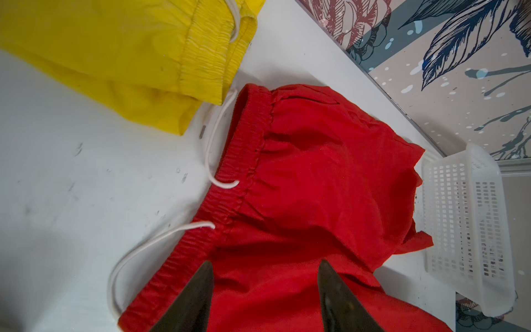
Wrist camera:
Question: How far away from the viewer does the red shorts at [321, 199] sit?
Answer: Around 29.1 centimeters.

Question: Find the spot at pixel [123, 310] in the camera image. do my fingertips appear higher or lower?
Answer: The fingertips are higher in the camera image.

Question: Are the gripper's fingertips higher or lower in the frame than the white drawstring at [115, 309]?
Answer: In the frame, the gripper's fingertips appear higher than the white drawstring at [115, 309].

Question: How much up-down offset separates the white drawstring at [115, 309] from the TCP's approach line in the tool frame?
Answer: You need 11.1 centimeters down.

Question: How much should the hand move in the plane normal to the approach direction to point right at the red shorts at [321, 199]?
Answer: You'd move 9.3 centimeters right and 9.2 centimeters down.

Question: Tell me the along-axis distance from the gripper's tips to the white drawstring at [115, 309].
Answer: It's 4.1 centimeters.

